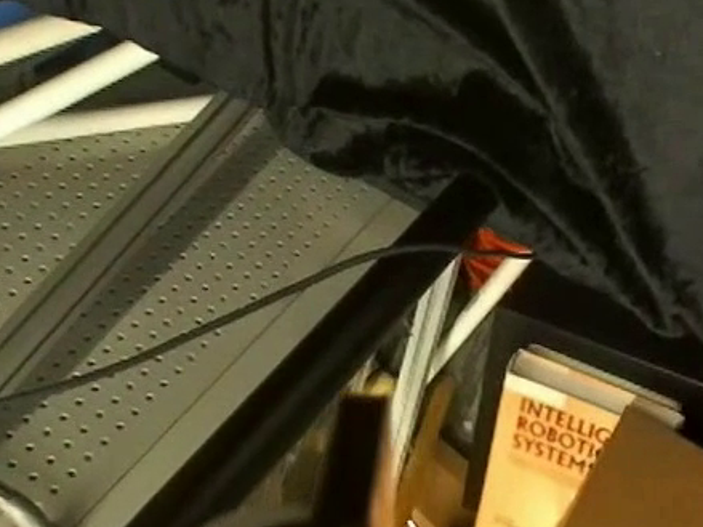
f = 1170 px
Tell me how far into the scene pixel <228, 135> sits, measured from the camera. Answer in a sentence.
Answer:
The camera is separated from pixel <228, 135> by 139.4 cm.
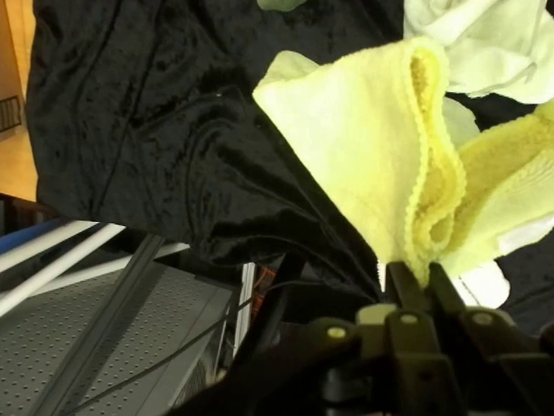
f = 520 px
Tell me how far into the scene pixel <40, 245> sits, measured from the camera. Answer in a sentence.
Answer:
The camera is separated from pixel <40, 245> by 117.0 cm.
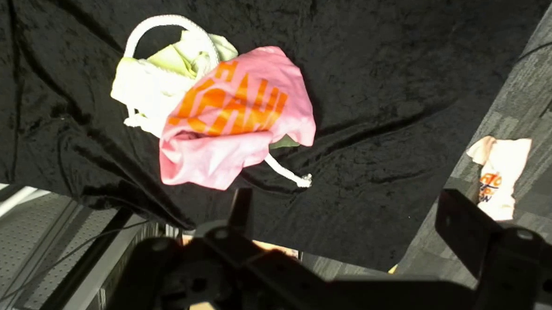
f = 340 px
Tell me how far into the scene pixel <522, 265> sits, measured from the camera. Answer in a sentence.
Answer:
The camera is separated from pixel <522, 265> by 9.1 cm.
